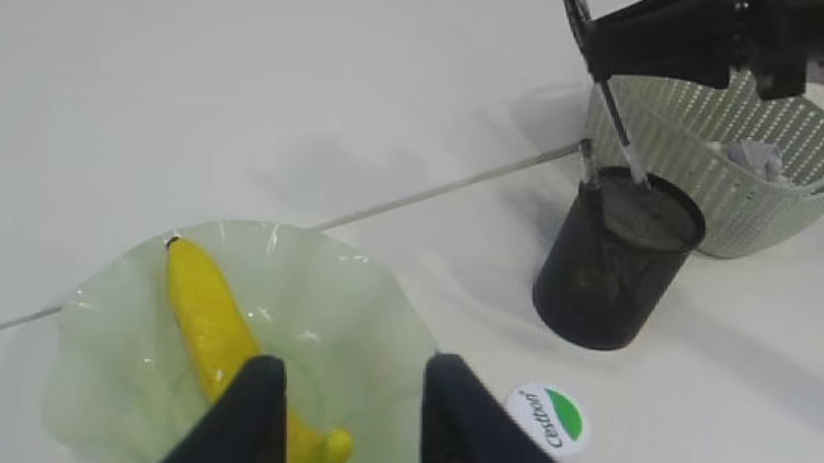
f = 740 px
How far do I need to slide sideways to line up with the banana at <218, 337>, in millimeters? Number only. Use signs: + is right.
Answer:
-78
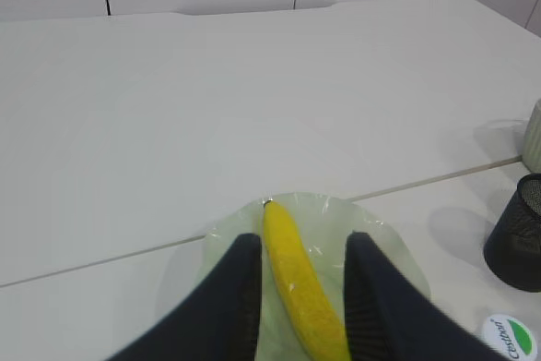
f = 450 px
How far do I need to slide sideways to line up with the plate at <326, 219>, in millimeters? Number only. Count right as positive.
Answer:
29
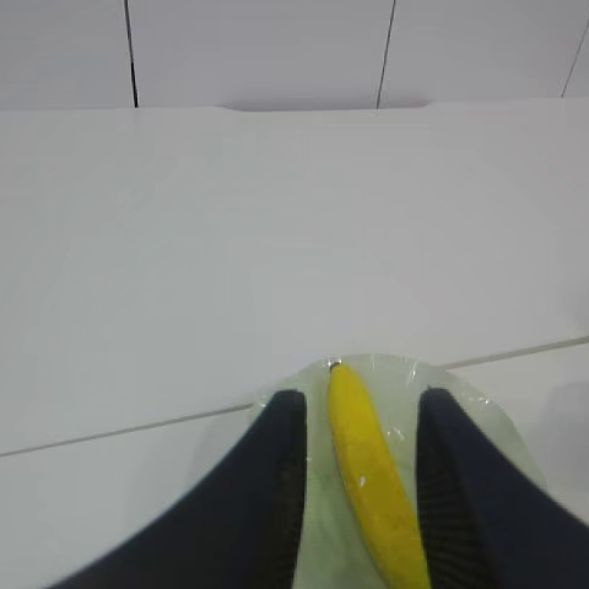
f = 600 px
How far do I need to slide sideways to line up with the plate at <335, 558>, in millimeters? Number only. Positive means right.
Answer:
-16
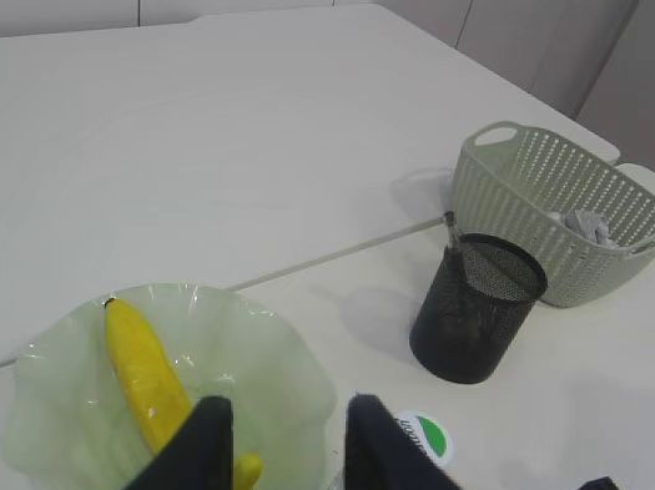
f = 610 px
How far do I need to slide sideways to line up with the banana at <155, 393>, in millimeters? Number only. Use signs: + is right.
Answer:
-92
